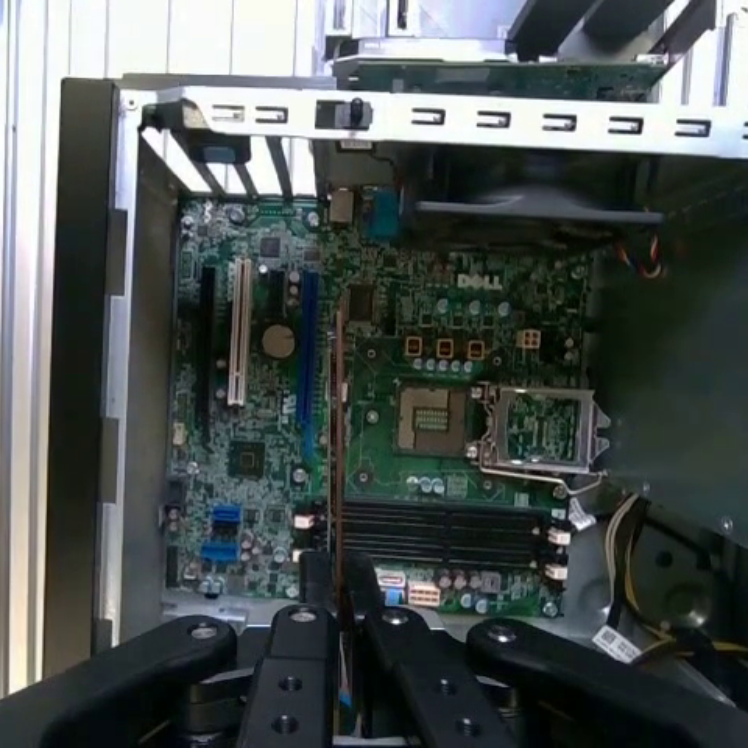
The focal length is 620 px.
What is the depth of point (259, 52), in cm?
37.6
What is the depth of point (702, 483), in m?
0.256
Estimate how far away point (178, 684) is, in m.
0.100
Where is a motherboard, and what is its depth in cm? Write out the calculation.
Pixel: (471, 405)
Endpoints: (174, 388), (599, 411)
Size in pixels = sqrt((599 - 174)**2 + (411 - 388)**2) = 426 px
Actual size ~ 24.6 cm
Distance = focal length * actual size / size in pixels = 620 * 24.6 / 426 = 35.8 cm
